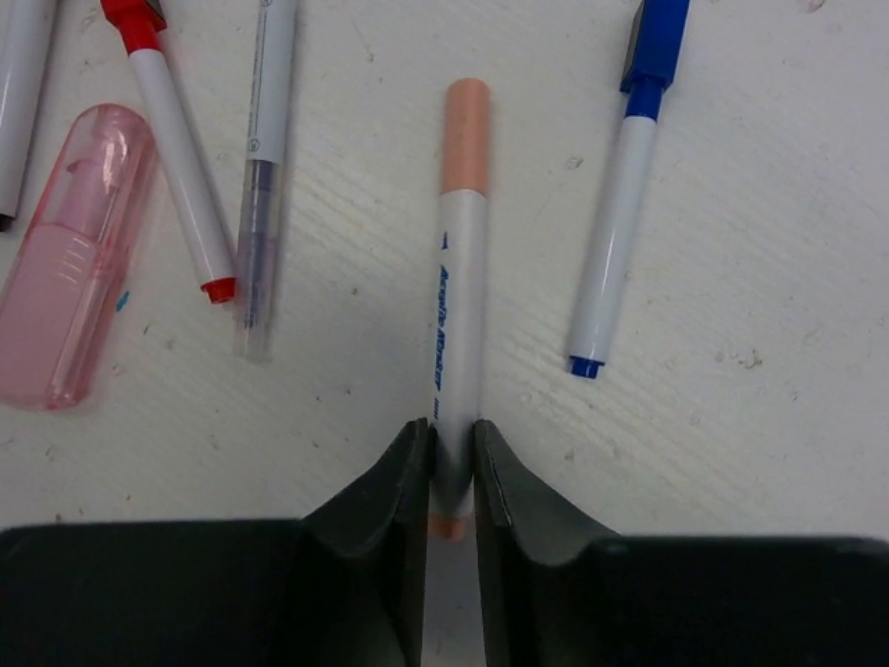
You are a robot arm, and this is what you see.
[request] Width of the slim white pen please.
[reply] 1.3 cm
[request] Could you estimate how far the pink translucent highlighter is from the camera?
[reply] 14.4 cm
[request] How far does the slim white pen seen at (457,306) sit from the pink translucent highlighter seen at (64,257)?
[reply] 10.6 cm
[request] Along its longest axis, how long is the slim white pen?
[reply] 12.6 cm
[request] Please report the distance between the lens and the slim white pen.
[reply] 14.7 cm
